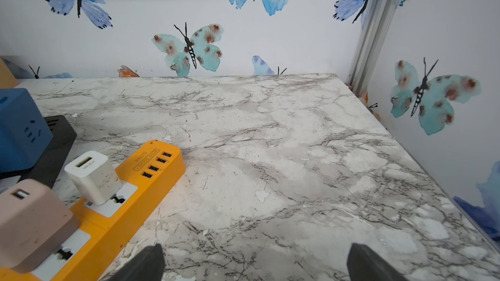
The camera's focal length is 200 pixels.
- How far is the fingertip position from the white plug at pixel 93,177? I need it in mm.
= 152
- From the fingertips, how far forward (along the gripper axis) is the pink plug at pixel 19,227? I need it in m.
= 0.028
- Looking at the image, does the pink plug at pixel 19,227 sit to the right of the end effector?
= no
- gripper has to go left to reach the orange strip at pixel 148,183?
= yes
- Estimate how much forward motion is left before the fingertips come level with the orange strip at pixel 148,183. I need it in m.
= 0.101
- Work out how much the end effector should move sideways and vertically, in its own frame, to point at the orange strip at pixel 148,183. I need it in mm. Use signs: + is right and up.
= -104, -36
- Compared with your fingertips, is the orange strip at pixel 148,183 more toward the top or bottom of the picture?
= top
